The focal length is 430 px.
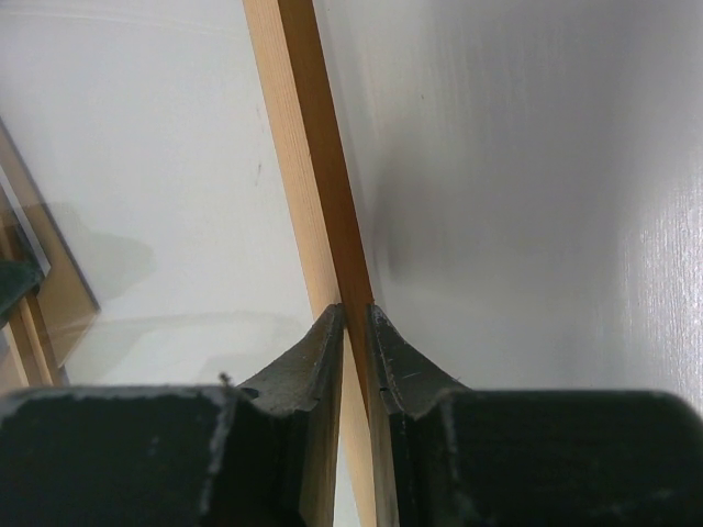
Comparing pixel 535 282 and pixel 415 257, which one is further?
pixel 415 257

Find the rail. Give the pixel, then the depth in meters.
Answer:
[302,143], 0.144 meters

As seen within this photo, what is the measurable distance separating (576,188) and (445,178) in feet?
0.13

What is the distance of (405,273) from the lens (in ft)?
0.51

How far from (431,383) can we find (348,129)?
0.344 feet

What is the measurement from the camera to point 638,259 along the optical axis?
0.376ft

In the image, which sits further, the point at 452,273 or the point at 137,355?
the point at 137,355

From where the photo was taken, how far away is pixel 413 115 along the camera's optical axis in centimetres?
14.1

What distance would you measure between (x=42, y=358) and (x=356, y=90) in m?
0.35

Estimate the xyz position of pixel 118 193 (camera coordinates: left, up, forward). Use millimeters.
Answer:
(139, 43, 248)

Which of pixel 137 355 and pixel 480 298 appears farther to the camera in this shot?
pixel 137 355

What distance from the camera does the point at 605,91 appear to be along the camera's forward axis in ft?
0.36

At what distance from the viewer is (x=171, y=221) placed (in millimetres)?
226

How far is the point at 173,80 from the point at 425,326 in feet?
0.54

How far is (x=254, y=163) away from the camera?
185 mm

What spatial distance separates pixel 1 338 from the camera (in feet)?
1.11

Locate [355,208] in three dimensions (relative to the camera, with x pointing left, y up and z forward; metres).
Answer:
(0.000, 0.022, 0.160)

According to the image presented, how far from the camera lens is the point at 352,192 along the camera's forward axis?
0.16 meters
